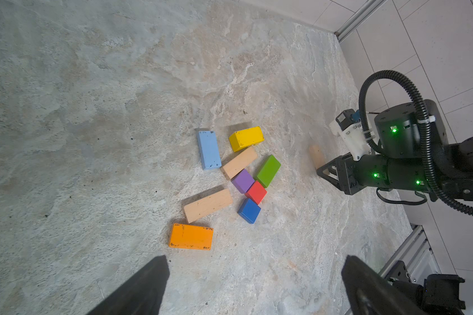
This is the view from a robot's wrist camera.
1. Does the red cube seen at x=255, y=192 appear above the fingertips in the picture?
Yes
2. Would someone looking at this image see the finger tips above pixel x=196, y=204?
No
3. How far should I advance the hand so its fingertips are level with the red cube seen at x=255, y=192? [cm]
About 21.7 cm
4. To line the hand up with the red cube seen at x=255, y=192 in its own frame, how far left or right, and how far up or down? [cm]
Right: 0.4 cm; down: 11.6 cm
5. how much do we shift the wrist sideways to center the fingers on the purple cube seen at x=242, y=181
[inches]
Left: 0.8 in
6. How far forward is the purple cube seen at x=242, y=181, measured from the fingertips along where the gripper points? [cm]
About 21.8 cm
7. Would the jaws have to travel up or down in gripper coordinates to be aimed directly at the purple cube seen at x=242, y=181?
Down
